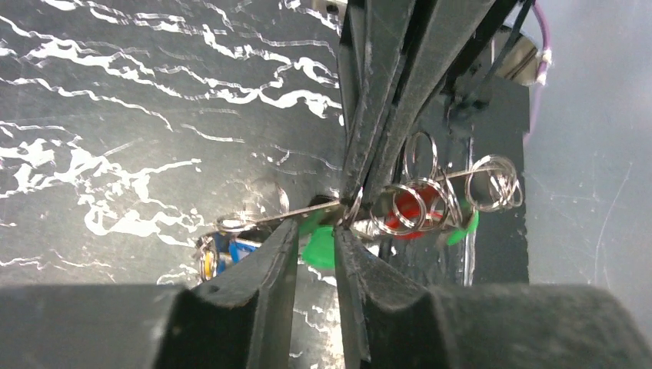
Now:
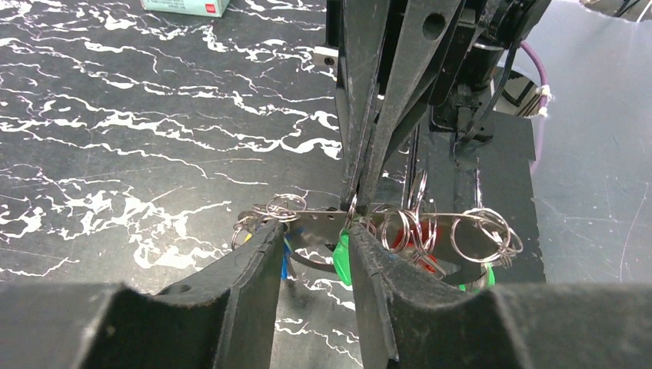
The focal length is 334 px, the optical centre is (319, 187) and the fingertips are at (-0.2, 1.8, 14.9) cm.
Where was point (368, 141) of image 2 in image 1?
[383, 128]
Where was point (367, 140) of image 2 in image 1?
[383, 126]
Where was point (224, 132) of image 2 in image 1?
[193, 77]
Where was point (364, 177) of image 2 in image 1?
[374, 170]
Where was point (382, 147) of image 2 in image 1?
[400, 136]
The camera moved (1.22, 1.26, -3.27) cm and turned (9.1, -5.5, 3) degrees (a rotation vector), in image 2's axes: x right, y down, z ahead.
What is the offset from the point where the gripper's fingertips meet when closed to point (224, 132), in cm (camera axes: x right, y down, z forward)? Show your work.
Same point in image 1: (193, 77)
Lens distortion: small
Without the rotation = (193, 77) rotated by (-9.1, 5.5, -3) degrees = (228, 141)
Shift in y = 141 - 132 = 9 px, too small to triangulate
Depth by eye ≈ 35.3 cm
Right of the camera = (x - centre x) * depth / focal length = (224 - 319) * 35.3 / 334 = -10.0 cm
Down from the camera = (y - centre y) * depth / focal length = (132 - 187) * 35.3 / 334 = -5.8 cm
From the fingertips = (right, down, depth) - fingertips = (-10.0, -5.8, 35.3) - (-0.2, 1.8, 14.9) = (-9.8, -7.6, 20.4) cm
Is that point where the fingertips would close? no
